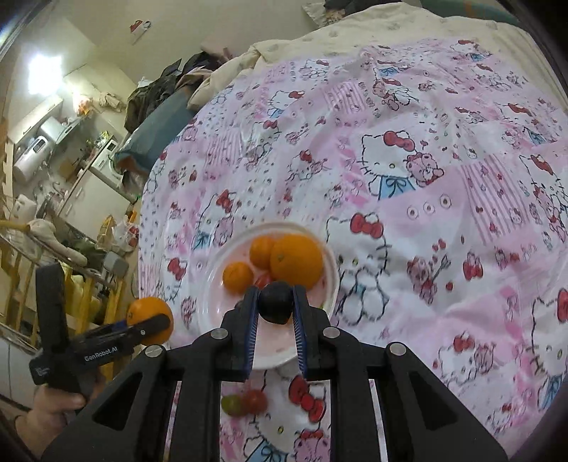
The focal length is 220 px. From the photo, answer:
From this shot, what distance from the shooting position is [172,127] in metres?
0.60

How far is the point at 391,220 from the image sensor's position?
231 millimetres

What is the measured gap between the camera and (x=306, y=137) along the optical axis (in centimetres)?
37.2

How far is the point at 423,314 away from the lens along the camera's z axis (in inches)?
7.02

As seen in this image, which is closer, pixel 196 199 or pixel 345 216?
pixel 345 216

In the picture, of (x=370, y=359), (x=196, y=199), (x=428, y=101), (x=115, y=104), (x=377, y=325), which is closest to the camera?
(x=370, y=359)

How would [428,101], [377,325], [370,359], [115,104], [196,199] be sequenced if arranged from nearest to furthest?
[370,359], [377,325], [428,101], [196,199], [115,104]

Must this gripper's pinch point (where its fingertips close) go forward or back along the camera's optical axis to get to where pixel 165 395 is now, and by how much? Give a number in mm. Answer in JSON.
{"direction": "back", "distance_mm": 78}

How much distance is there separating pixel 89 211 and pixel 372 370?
107.10 inches

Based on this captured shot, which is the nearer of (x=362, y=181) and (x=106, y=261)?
(x=362, y=181)

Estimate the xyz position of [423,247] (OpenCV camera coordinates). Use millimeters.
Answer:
(158, 11, 195)

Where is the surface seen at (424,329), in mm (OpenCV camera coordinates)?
(150, 94, 168)

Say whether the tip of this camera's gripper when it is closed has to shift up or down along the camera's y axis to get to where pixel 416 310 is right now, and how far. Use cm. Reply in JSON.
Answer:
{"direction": "down", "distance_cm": 4.0}

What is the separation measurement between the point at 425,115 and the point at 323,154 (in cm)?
20.0

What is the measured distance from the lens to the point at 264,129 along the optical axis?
44.8 cm

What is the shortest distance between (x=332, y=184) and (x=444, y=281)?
20.1 cm

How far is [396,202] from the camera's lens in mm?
238

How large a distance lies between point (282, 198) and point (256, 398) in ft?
0.92

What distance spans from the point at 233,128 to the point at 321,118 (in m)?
0.27

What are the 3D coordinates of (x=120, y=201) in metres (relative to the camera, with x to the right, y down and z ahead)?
(-1.906, -0.433, 2.185)

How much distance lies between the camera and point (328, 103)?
37.6cm

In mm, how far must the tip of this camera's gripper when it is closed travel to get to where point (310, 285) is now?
122

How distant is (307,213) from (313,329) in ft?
0.78

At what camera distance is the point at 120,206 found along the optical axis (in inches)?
85.30

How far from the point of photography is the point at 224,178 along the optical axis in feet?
1.52

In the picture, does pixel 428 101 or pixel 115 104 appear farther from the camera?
pixel 115 104

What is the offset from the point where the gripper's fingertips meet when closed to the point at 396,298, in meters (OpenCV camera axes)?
(0.123, 0.027, 0.066)
